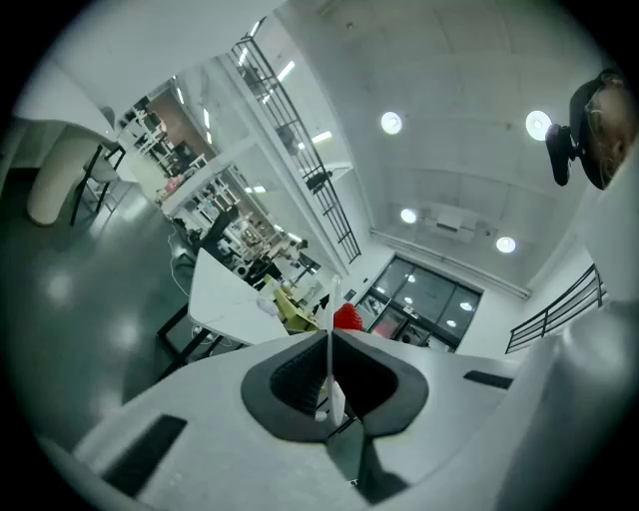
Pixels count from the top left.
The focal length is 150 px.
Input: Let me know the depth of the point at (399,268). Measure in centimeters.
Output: The depth is 559.4 cm.
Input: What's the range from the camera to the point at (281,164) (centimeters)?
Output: The point at (281,164) sits about 313.1 cm away.
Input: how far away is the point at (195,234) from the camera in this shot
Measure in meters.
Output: It's roughly 2.478 m from the lens.
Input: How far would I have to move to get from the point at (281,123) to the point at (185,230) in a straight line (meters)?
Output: About 3.428 m, straight-line.
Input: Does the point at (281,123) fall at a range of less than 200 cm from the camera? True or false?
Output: False.
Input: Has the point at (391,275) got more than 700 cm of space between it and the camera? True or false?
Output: False.
